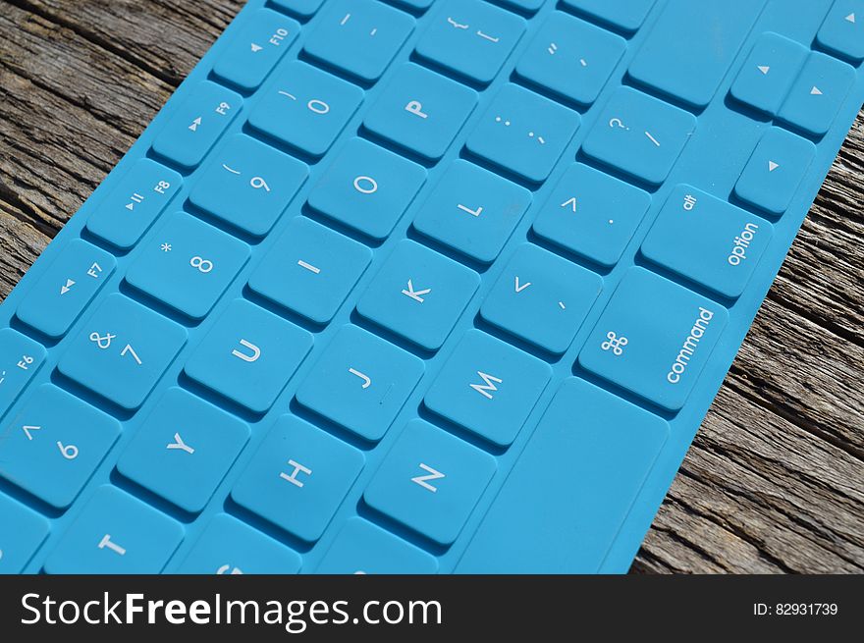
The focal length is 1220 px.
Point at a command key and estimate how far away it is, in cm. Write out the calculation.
Pixel: (654, 338)
Opposite edges: (591, 371), (715, 302)
Span in pixels = √((715 − 591)² + (371 − 302)²) = 142 px
Actual span ≈ 2.3 cm
Depth = focal length × actual span ÷ span in pixels = 1220 × 2.3 ÷ 142 = 19.8 cm
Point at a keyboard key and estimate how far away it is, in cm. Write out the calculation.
Pixel: (577, 504)
Opposite edges: (501, 572), (632, 405)
Span in pixels = √((632 − 501)² + (572 − 405)²) = 212 px
Actual span ≈ 3.3 cm
Depth = focal length × actual span ÷ span in pixels = 1220 × 3.3 ÷ 212 = 19.0 cm
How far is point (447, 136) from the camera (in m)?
0.21
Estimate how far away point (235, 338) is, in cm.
19.6
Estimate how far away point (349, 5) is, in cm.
22.2
